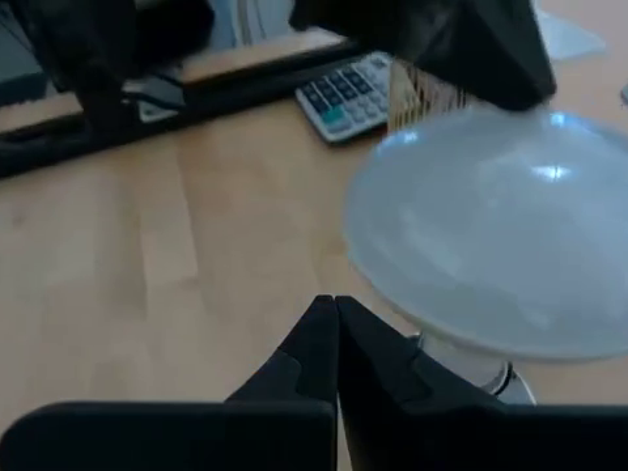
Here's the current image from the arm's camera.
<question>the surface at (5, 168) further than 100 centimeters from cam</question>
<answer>No</answer>
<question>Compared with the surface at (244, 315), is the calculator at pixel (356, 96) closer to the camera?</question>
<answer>No</answer>
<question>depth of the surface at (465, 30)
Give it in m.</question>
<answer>About 0.122 meters</answer>
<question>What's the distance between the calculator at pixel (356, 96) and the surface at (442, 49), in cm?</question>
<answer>About 34.4 centimeters</answer>
